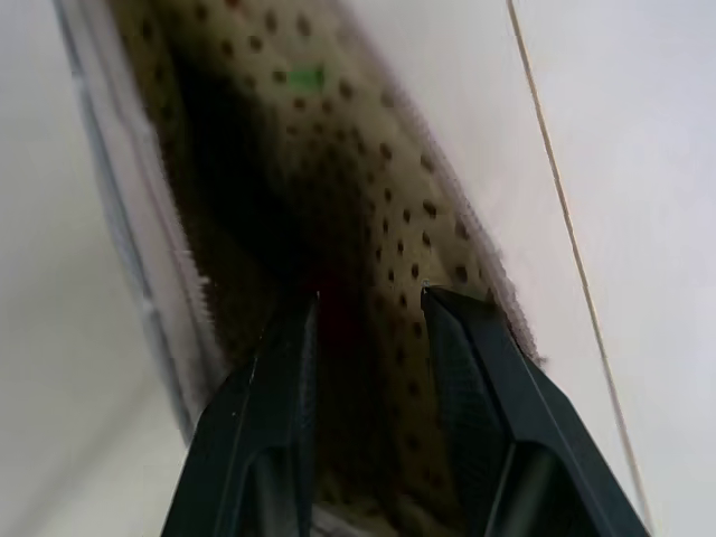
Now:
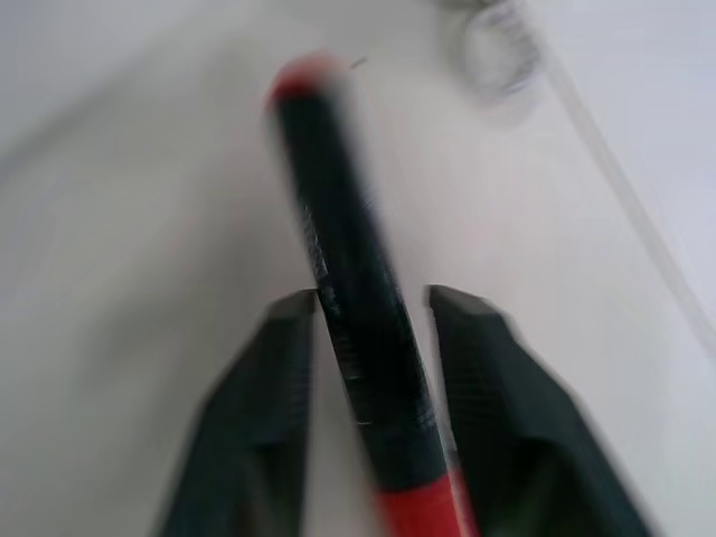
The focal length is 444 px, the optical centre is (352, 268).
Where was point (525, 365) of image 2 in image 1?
on the gripper
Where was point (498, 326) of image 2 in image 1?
on the gripper
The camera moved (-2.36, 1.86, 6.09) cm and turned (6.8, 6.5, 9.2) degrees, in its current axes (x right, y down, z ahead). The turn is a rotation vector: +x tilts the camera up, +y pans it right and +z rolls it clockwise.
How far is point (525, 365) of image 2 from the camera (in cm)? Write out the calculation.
Same point in image 1: it moves with the camera, so can't triangulate
Depth ≈ 6.9 cm
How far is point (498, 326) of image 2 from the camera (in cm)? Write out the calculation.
Same point in image 1: it moves with the camera, so can't triangulate
Depth ≈ 7.6 cm
